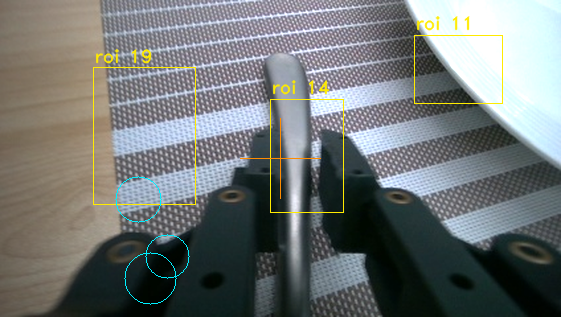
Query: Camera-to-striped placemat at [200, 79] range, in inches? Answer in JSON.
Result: {"result_in": 5.0}
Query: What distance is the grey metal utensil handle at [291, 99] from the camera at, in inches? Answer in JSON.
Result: {"result_in": 4.3}
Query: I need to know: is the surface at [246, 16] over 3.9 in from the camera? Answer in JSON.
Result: {"result": true}
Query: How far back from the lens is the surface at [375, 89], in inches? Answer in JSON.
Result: {"result_in": 5.4}
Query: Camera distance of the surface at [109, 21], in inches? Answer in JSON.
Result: {"result_in": 5.3}
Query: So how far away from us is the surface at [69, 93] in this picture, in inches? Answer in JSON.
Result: {"result_in": 4.6}
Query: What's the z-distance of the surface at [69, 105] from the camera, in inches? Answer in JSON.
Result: {"result_in": 4.5}
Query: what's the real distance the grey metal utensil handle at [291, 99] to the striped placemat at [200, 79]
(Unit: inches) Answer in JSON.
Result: {"result_in": 1.8}
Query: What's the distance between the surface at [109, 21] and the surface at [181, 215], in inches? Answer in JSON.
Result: {"result_in": 4.0}
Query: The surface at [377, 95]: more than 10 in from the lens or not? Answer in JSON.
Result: {"result": false}
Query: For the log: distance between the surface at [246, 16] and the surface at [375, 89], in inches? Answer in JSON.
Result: {"result_in": 2.9}
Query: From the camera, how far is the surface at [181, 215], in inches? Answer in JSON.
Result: {"result_in": 4.1}
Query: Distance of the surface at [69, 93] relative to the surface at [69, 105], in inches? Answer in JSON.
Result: {"result_in": 0.2}
